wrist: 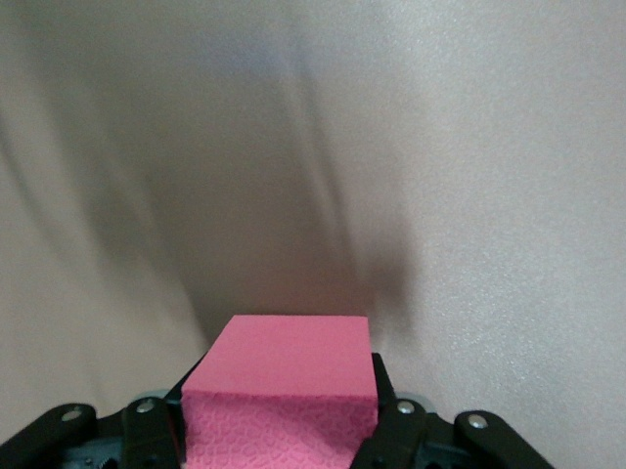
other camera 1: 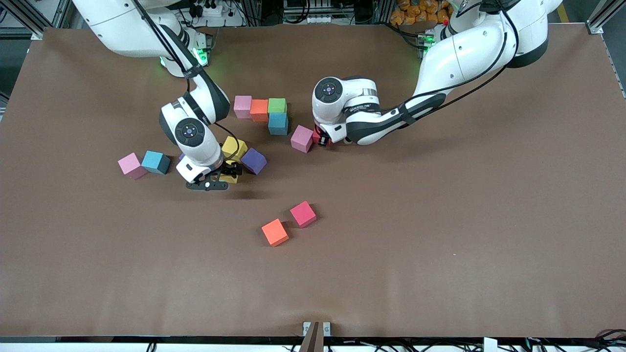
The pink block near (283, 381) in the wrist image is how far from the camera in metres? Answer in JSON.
{"estimate_m": 0.120}
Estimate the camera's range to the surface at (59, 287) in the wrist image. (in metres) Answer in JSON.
{"estimate_m": 0.189}
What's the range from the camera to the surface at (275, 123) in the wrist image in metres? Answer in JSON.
{"estimate_m": 0.157}
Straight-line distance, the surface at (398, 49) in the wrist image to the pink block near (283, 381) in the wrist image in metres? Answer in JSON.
{"estimate_m": 0.127}
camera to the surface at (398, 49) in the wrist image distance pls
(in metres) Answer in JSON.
{"estimate_m": 0.144}
